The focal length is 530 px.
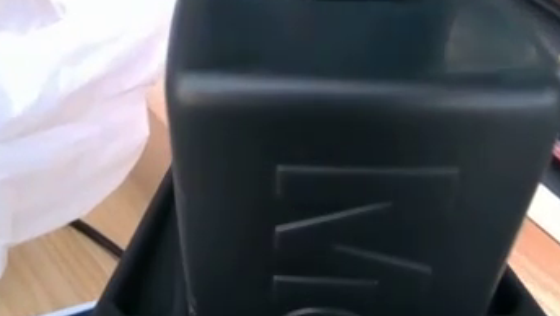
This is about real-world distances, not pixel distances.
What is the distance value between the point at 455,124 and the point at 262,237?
22 millimetres

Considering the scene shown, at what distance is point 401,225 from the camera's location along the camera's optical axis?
5.6 centimetres

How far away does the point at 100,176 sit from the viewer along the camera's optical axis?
202 millimetres

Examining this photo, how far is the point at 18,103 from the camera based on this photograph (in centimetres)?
14.1

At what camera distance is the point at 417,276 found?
0.06m

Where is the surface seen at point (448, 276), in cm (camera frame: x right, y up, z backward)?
(1.9, -1.3, -6.0)

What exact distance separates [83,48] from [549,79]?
14.2cm

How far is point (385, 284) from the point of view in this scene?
2.40 inches

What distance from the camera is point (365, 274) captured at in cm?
6.0

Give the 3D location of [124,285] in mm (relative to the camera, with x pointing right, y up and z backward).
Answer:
(-24, -20, -80)

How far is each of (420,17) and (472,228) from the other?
2.3 centimetres

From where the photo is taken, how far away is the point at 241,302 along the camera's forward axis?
0.205 ft

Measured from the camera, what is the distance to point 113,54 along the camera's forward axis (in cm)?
17.2

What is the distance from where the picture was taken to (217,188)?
0.05 m

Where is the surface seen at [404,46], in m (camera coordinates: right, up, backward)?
(0.012, 0.011, -0.052)

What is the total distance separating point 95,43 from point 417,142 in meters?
0.14

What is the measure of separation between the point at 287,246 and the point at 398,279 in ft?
0.04
